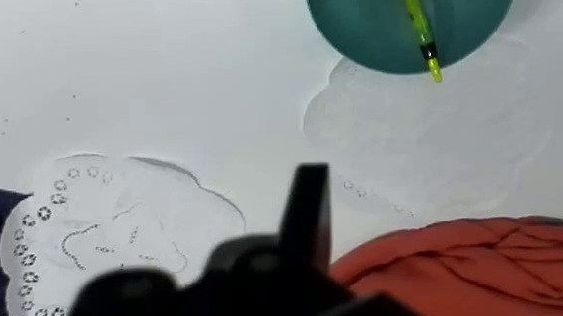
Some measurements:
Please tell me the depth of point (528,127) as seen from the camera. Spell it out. Seventy-two centimetres.
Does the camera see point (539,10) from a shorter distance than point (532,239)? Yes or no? Yes.
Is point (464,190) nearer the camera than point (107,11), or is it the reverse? Point (107,11).
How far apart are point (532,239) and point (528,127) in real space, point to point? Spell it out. Fourteen centimetres.
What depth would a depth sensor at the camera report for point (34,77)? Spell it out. Sixty-eight centimetres.
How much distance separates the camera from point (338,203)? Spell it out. Seventy-seven centimetres.
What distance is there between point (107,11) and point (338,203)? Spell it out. Thirty centimetres.
